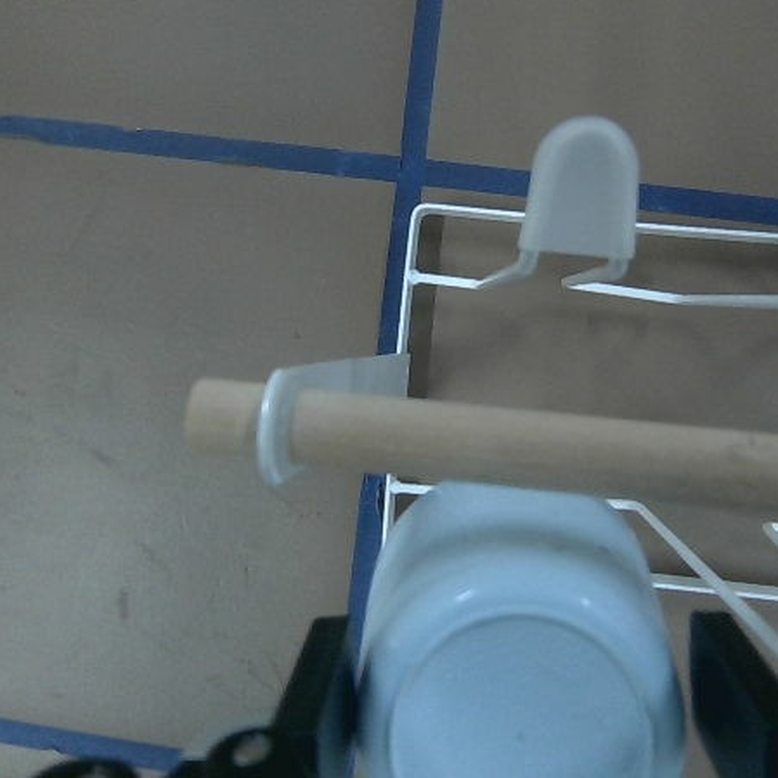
Give a pixel on the wooden rod, and its distance along the optical axis in centimetres. Don't guess: give "n/a" if it isn't shown.
Answer: (595, 449), 12.9cm
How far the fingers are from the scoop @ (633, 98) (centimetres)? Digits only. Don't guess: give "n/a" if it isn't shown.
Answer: n/a
